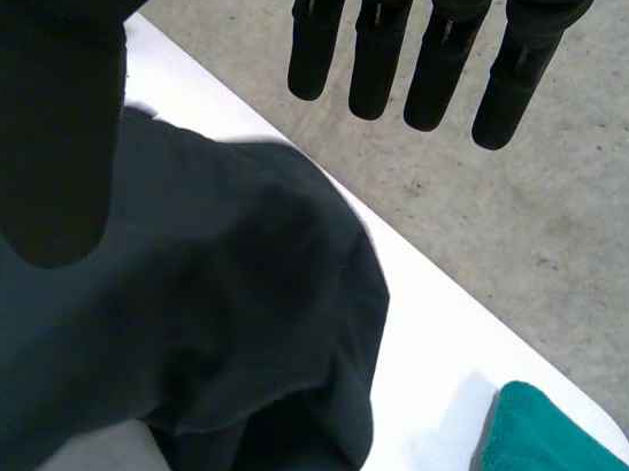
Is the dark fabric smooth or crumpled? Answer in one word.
Crumpled
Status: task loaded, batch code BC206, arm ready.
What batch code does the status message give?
The batch code is BC206.
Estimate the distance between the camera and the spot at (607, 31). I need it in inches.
21.0 inches
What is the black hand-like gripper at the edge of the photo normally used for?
It is used for grasping and holding objects.
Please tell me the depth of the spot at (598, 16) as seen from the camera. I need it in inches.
21.0 inches
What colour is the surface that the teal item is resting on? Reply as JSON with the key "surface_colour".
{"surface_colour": "white"}
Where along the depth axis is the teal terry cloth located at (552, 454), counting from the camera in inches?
15.1 inches
